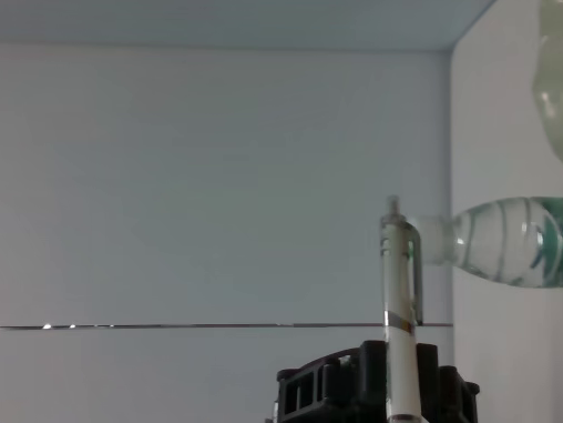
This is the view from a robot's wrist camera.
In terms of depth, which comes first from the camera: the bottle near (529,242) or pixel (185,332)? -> The bottle near (529,242), by the look of it.
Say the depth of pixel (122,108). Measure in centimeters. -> It's roughly 89.6 cm from the lens.
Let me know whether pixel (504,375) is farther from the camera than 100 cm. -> No.
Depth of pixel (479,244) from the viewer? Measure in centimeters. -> I'd estimate 43.5 cm.
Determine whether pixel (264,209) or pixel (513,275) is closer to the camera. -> That would be pixel (513,275).
